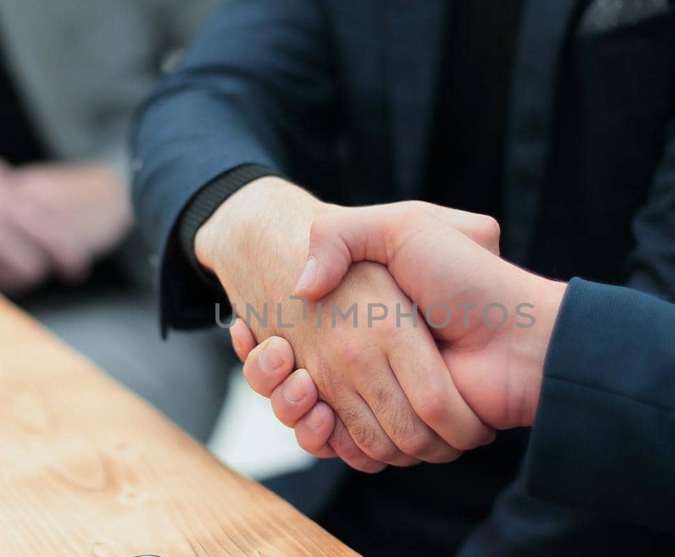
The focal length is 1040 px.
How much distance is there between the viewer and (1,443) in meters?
0.71

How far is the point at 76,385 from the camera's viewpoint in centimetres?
82

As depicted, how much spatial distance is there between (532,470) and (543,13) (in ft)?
1.56

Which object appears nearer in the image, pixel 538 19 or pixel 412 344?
pixel 412 344

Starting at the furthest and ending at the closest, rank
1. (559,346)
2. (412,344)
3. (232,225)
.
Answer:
(232,225) → (412,344) → (559,346)

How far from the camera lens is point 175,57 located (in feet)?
5.32

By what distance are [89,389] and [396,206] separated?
0.97 ft

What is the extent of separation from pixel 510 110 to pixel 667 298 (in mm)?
258

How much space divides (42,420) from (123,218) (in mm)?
808

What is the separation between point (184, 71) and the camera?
3.45ft

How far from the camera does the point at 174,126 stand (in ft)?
3.11

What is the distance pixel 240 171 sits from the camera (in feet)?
2.72

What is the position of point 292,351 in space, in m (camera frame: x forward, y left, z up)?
(0.74, 0.03, -0.05)

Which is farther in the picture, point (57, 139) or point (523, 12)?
point (57, 139)

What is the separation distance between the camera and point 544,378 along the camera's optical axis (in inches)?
21.5

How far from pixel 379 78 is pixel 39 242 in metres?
0.62

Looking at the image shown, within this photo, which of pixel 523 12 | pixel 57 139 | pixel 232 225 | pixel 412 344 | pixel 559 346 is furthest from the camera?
pixel 57 139

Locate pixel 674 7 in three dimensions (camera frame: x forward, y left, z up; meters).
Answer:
(0.84, -0.27, 0.22)

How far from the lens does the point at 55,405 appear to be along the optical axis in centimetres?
78

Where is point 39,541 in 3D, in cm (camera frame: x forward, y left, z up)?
(58, 17, -15)

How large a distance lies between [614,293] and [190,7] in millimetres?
1189

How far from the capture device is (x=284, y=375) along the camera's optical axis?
0.74 meters

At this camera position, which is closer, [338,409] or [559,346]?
[559,346]
